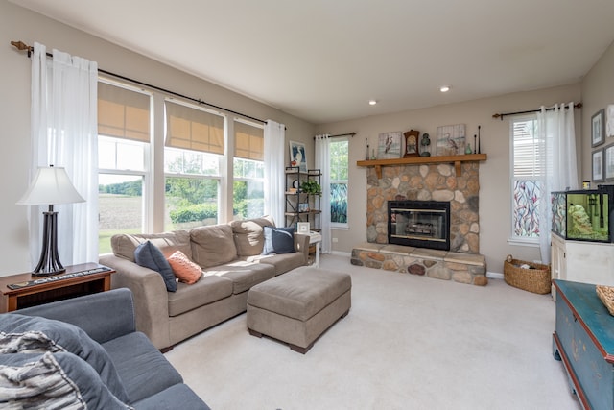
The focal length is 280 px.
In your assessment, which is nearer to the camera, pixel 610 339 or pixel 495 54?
pixel 610 339

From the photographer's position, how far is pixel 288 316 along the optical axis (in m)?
2.33

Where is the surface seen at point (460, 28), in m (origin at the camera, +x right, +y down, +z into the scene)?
(1.37, -1.58, 2.54)

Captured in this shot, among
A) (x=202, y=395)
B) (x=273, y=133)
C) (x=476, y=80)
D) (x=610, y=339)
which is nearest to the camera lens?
(x=610, y=339)

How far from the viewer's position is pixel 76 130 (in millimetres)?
2508

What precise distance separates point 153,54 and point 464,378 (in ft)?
13.4

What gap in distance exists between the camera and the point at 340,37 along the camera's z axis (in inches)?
106

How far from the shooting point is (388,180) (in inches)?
206

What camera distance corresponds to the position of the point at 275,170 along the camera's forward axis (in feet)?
15.8

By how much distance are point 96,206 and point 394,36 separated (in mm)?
3206

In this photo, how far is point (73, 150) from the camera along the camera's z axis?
2492 mm

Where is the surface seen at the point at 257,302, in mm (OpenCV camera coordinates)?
(-433, 857, 2488)

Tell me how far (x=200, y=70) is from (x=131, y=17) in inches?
41.5

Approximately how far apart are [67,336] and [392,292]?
3.35 metres

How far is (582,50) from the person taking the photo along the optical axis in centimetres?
293

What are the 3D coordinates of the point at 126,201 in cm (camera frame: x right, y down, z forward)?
(-193, -4, 303)

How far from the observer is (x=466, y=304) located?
3264 millimetres

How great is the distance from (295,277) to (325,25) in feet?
7.65

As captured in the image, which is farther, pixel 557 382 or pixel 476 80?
pixel 476 80

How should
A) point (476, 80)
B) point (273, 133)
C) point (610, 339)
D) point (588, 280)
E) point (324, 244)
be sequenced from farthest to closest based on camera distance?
1. point (324, 244)
2. point (273, 133)
3. point (476, 80)
4. point (588, 280)
5. point (610, 339)

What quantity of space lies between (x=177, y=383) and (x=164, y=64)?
3293mm

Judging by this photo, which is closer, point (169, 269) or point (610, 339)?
point (610, 339)

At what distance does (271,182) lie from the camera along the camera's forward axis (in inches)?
186
